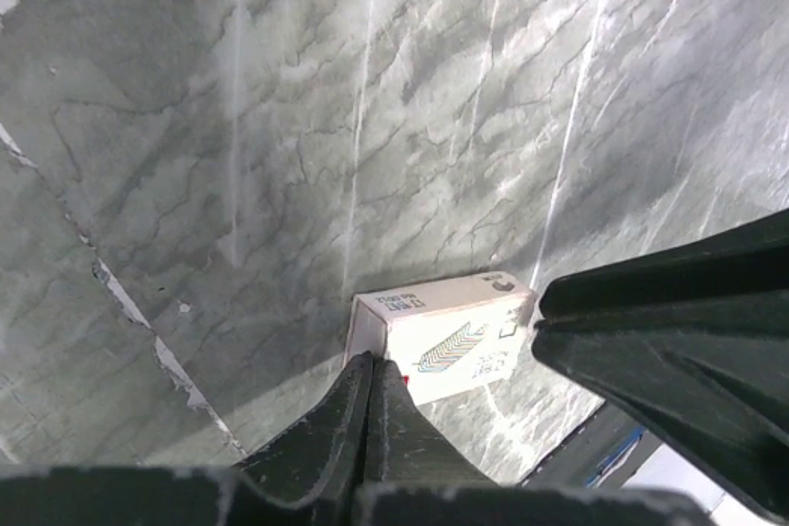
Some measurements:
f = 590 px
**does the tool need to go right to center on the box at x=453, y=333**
Yes

